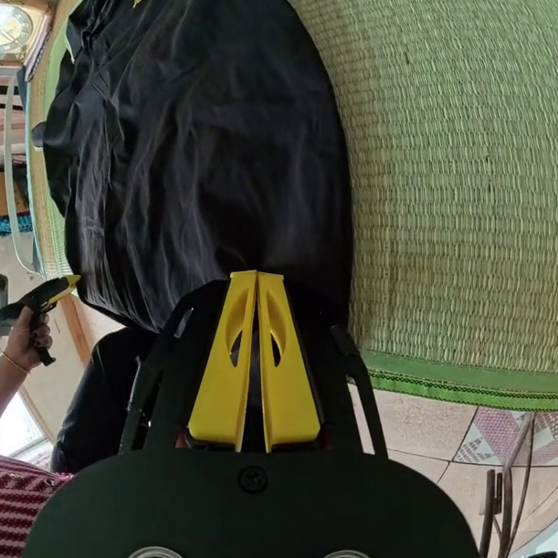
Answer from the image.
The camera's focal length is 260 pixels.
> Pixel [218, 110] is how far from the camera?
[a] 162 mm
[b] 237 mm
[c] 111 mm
a
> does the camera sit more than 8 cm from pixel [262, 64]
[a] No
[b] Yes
b
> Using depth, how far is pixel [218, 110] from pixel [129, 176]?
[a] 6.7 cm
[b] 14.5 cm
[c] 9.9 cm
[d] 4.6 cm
b
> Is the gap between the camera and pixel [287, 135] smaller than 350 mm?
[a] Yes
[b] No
a
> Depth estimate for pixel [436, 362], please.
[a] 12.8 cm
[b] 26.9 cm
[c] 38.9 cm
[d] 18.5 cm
a
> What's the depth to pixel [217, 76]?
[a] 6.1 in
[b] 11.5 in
a
